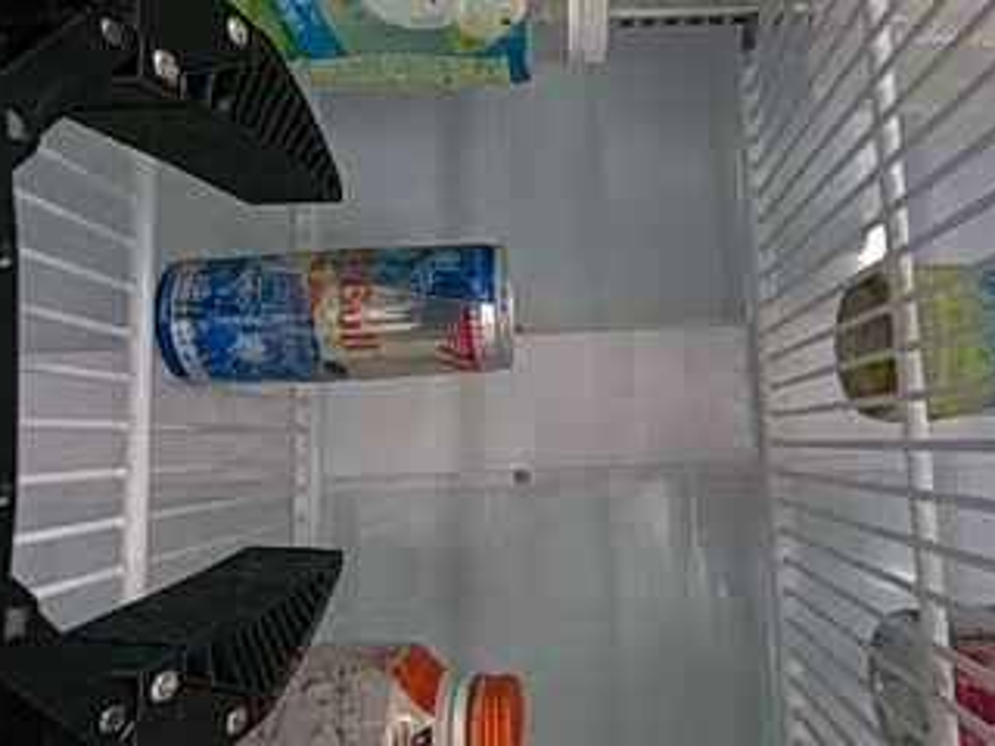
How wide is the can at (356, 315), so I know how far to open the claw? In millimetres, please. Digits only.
48

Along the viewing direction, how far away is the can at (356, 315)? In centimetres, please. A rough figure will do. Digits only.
25

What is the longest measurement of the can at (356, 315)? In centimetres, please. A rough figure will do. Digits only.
13

